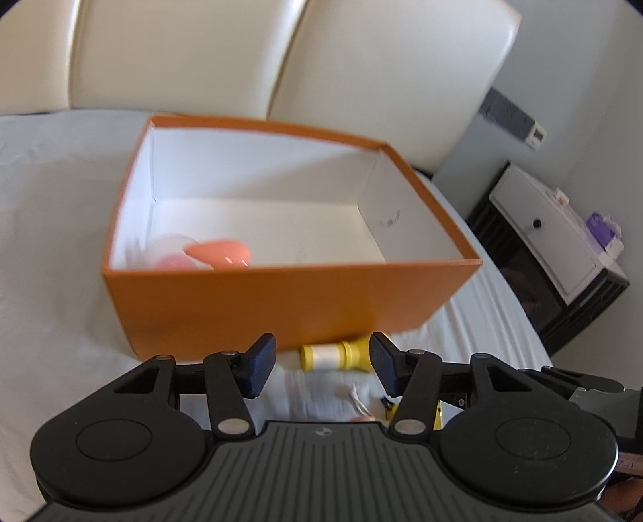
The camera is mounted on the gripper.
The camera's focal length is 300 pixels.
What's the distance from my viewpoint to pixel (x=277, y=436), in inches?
2.3
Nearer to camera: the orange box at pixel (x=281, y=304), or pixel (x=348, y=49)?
orange box at pixel (x=281, y=304)
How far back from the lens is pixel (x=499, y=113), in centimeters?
67.4
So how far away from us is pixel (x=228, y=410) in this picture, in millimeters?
69
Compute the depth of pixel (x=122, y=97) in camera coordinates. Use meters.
0.427
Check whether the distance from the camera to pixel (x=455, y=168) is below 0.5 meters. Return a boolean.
false
